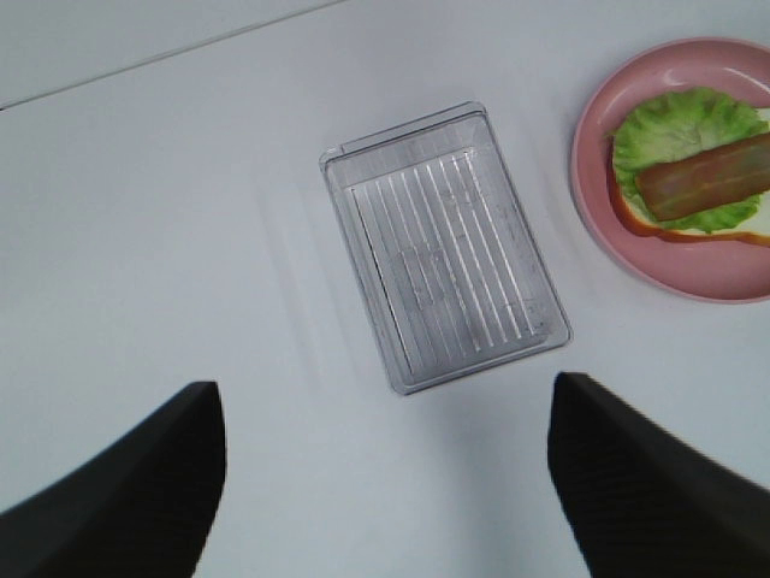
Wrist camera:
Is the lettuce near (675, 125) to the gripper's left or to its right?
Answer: right
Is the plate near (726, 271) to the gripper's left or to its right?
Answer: right
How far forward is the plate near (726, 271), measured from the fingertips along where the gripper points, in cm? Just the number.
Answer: 31.1
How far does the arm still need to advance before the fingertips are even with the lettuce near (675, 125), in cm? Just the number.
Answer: 35.5
